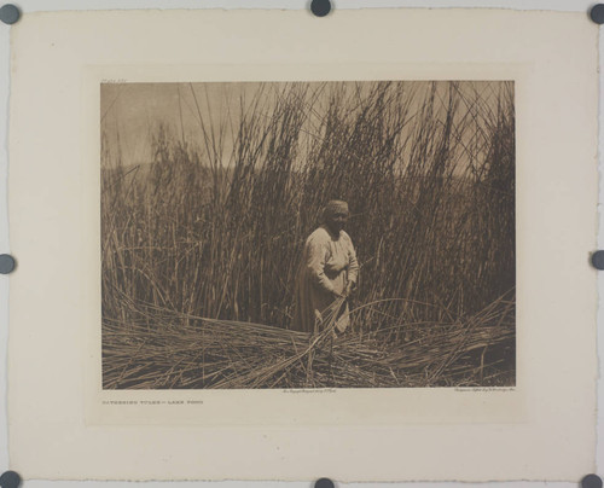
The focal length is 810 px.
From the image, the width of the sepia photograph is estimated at 39.0 cm.
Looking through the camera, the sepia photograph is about 77.1 cm away.
